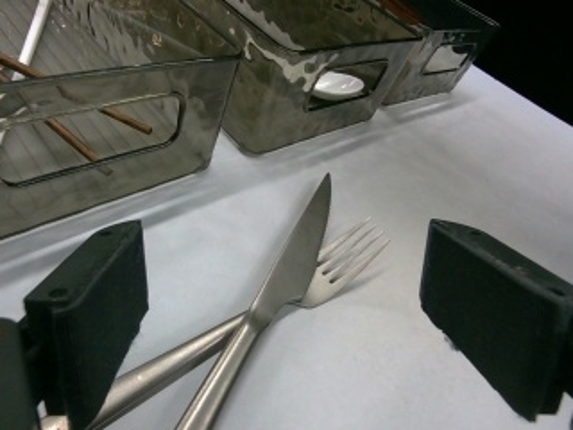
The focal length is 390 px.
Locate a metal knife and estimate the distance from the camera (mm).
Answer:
(296, 249), 205 mm

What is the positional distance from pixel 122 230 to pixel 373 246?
182mm

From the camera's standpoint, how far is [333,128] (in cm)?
31.0

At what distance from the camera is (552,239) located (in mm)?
323

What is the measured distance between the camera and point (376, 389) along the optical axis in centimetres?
18.0

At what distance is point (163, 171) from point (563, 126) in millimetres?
525

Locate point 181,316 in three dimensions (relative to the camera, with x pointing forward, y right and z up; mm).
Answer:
(170, -47, -45)

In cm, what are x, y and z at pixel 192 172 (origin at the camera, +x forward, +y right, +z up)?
(22.8, -5.6, 2.5)

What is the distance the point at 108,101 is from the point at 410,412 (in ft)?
0.614

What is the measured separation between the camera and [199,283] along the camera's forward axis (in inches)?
7.23

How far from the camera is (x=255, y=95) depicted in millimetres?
234

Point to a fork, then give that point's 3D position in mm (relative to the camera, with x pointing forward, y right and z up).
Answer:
(344, 257), at (229, 33, -24)

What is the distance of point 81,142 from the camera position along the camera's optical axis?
195 millimetres

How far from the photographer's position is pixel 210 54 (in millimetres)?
205

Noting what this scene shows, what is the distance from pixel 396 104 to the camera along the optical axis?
0.394 m

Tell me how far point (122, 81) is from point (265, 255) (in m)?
0.110

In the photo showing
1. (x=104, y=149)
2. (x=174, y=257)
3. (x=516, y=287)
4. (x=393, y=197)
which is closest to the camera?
(x=516, y=287)

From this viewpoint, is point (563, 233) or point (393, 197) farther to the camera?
point (563, 233)

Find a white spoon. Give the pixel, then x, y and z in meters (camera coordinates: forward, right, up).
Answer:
[337, 85], at (0.271, 0.034, 0.089)

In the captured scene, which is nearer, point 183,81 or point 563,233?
point 183,81
